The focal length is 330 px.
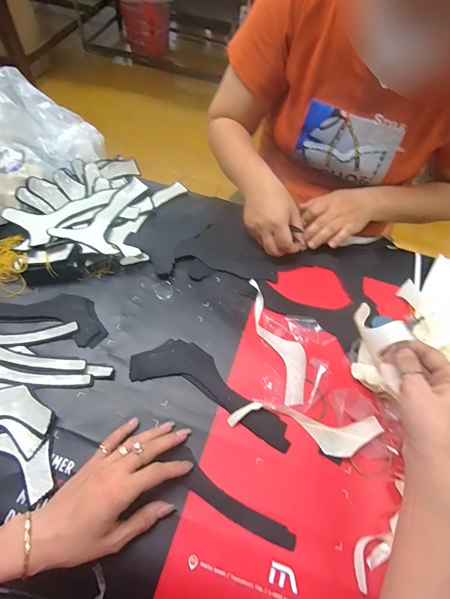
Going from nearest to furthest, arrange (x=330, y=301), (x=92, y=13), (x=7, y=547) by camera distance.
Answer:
1. (x=7, y=547)
2. (x=330, y=301)
3. (x=92, y=13)

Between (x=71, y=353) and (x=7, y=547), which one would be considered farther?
(x=71, y=353)

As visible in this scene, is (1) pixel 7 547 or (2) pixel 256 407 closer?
(1) pixel 7 547

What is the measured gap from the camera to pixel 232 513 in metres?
0.337

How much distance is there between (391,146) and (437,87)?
3.42 inches

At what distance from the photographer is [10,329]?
418 millimetres

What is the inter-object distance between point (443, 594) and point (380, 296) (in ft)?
1.096

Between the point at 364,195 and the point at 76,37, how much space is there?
2.077 meters

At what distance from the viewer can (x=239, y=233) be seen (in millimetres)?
533

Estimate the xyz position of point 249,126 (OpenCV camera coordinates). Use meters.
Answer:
(0.044, -0.309, 0.589)

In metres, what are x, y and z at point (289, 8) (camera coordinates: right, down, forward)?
(0.085, -0.384, 0.437)

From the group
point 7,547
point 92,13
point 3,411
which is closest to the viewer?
point 7,547

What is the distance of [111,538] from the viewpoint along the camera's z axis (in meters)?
0.299

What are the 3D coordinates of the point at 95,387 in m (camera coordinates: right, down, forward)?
(-0.154, 0.105, 0.394)

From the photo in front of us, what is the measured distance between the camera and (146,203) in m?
0.541

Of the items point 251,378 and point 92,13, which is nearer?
point 251,378

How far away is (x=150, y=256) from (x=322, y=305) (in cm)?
26.2

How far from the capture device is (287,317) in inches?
17.91

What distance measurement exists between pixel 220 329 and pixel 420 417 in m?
0.243

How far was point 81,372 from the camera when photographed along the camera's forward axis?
397mm

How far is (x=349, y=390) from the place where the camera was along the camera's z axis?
409mm

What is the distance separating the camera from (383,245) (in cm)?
53.1

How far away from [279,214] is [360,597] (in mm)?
425
